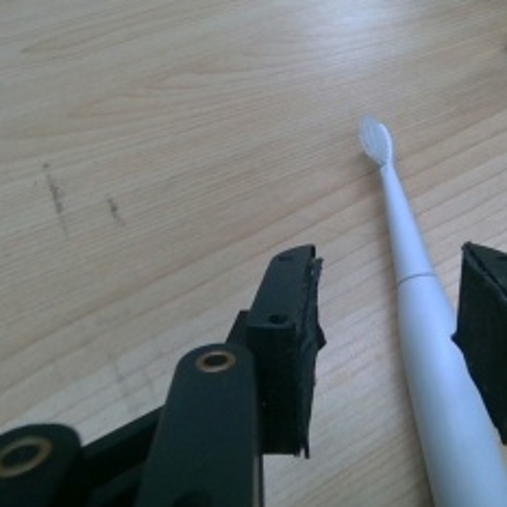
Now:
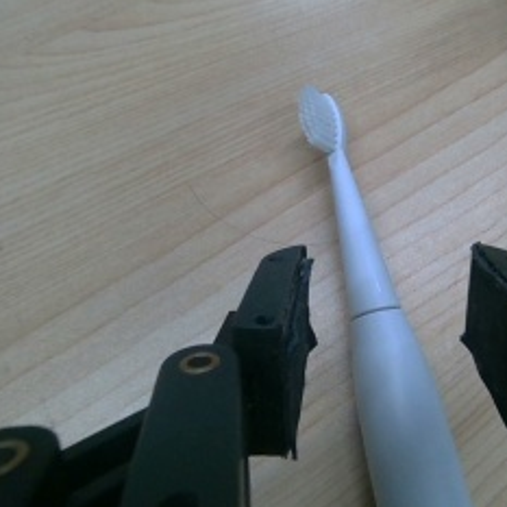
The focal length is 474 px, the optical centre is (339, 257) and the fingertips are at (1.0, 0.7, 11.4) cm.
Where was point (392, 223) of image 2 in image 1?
[428, 222]
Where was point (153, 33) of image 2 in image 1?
[244, 77]
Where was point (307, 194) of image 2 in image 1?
[361, 198]
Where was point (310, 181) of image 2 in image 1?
[363, 189]
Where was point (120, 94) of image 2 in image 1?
[218, 119]
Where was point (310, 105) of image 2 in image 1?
[368, 129]
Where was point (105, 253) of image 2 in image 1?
[204, 232]
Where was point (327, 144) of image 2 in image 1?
[381, 158]
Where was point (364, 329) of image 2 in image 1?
[408, 293]
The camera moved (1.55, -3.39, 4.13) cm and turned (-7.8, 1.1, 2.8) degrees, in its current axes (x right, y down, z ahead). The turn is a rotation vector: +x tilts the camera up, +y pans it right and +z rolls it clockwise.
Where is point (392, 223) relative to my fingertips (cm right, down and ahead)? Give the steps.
Match in image 1: (428, 222)
Lens distortion: small
With the camera's turn undone = (428, 222) rotated by (7.8, -1.1, -2.8) degrees = (417, 152)
Parallax in y = 152 - 223 = -71 px
Pixels from centre = 152 - 257 = -105 px
Depth = (focal length * move down - pixels from centre * move ahead) / parallax = (474 * (-3.39) - (-105) * 4.13) / (-71) = (-1606.86 - (-433.65)) / (-71) = -1173.21 / (-71) = 16.5 cm
Right of the camera = (x - centre x) * depth / focal length = (392 - 339) * 16.5 / 474 = 1.8 cm
Down from the camera = (y - centre y) * depth / focal length = (223 - 257) * 16.5 / 474 = -1.2 cm
From the fingertips = (right, down, depth) - fingertips = (1.8, -1.2, 16.5) - (1.0, 0.7, 11.4) = (0.8, -1.9, 5.1) cm
If I closed now, would that point be between the fingertips? no
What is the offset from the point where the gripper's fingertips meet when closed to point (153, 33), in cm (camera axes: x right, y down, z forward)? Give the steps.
Match in image 1: (244, 77)
Lens distortion: small
With the camera's turn undone = (244, 77) rotated by (7.8, -1.1, -2.8) degrees = (217, 3)
Parallax in x = 217 - 153 = 64 px
Pixels from centre = 217 - 339 = -122 px
Depth = (focal length * move right - pixels from centre * move ahead) / parallax = (474 * 1.55 - (-122) * 4.13) / 64 = (734.7 - (-503.86)) / 64 = 1238.56 / 64 = 19.4 cm
Right of the camera = (x - centre x) * depth / focal length = (153 - 339) * 19.4 / 474 = -7.6 cm
Down from the camera = (y - centre y) * depth / focal length = (33 - 257) * 19.4 / 474 = -9.2 cm
From the fingertips = (right, down, depth) - fingertips = (-7.6, -9.2, 19.4) - (1.0, 0.7, 11.4) = (-8.6, -9.9, 8.0) cm
If I closed now, would that point be between the fingertips? no
